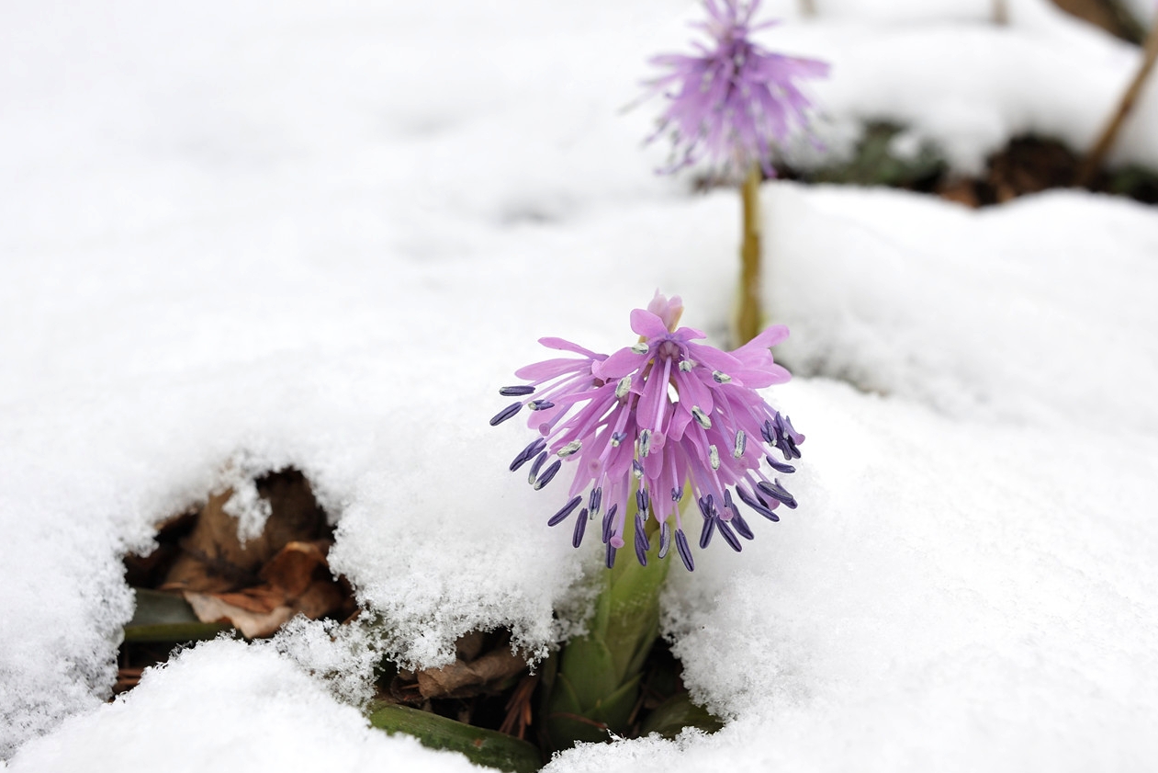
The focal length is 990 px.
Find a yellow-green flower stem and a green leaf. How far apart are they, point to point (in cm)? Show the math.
Yellow-green flower stem: at (610, 649), depth ≈ 13.6 cm
Green leaf: at (456, 737), depth ≈ 13.4 cm
Difference in the image plane ≈ 2.4 cm
Depth difference = 13.6 - 13.4 = 0.2 cm
Distance = √(difference in the image plane² + depth difference²) = √(2.4² + 0.2²) = 2.4 cm
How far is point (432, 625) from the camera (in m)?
0.138
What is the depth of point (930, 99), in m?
0.299
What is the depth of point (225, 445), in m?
0.161
